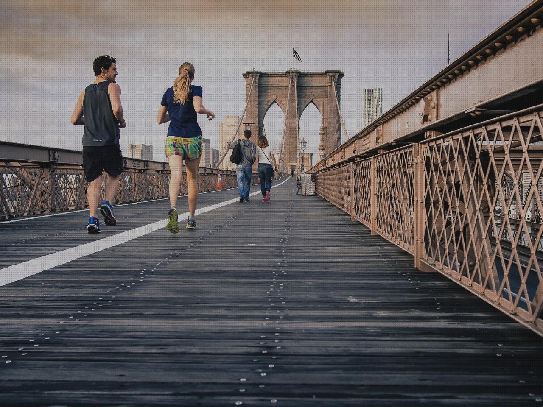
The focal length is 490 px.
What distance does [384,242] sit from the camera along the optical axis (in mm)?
3914

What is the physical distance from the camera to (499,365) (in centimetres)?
139

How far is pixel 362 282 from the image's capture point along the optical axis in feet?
8.07

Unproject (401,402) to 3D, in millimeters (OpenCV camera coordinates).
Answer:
(308, 474, 1169)

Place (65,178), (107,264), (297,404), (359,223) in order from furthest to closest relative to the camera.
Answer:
(65,178)
(359,223)
(107,264)
(297,404)

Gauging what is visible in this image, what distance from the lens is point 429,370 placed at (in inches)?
53.3

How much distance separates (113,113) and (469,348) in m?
3.67

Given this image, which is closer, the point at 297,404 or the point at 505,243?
the point at 297,404

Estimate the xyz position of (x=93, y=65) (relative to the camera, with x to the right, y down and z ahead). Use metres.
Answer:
(-1.57, -1.22, 4.34)

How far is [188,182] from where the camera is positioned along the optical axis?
4855 mm

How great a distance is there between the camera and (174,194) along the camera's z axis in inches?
179

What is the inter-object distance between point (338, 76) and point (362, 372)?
63.4 m

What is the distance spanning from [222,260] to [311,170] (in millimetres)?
19088

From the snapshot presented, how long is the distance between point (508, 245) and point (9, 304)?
34.5 feet

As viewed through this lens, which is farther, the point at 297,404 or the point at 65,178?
the point at 65,178

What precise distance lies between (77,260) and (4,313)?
113 centimetres

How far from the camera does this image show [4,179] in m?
5.92

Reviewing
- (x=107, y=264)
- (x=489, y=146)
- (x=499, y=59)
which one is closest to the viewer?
(x=489, y=146)

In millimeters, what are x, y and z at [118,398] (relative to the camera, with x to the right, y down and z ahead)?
(-371, 475, 1197)

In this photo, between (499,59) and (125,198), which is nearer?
(499,59)

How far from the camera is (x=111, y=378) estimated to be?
131 centimetres

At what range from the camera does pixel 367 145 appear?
8773mm

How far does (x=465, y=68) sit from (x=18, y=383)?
4.27 metres
